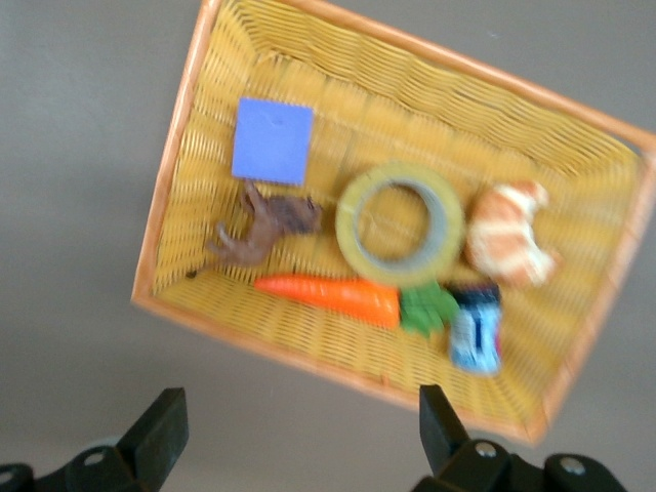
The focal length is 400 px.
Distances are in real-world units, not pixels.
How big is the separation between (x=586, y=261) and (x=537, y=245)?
44mm

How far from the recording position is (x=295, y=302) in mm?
398

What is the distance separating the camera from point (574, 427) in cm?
42.4

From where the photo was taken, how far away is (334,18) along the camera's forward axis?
298mm

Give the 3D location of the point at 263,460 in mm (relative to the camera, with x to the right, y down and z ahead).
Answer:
(-73, 233, 431)

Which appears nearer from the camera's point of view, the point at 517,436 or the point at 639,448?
the point at 517,436

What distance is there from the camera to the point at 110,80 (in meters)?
0.373

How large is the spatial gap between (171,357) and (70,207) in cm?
18.2

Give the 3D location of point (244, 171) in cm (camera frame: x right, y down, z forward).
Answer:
(-7.0, -6.2, 32.2)

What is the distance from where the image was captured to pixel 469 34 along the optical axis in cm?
36.6

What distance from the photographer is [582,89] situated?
1.219ft

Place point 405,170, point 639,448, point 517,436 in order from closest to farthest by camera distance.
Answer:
point 405,170, point 517,436, point 639,448

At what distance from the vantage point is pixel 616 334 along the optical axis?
0.408 metres

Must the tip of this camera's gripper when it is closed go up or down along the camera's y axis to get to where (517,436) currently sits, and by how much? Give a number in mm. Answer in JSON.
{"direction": "down", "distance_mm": 114}

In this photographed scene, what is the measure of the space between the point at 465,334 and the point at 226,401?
0.257 metres

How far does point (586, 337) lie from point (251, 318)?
297 mm

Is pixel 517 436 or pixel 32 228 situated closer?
pixel 517 436

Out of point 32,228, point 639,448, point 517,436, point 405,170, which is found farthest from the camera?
point 639,448

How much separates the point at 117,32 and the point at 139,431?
385 millimetres

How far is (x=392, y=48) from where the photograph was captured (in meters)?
0.307

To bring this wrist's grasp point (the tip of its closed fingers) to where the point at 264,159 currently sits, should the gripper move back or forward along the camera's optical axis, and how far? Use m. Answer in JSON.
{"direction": "forward", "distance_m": 0.157}

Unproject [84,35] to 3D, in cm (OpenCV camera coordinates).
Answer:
(-23.0, -19.9, 36.7)

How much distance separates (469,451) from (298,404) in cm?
34.4

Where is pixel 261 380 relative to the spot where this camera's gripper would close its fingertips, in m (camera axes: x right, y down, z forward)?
(-0.061, 0.081, 0.254)

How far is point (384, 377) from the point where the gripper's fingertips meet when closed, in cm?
21.6

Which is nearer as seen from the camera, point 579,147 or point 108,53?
point 579,147

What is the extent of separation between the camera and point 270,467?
432 mm
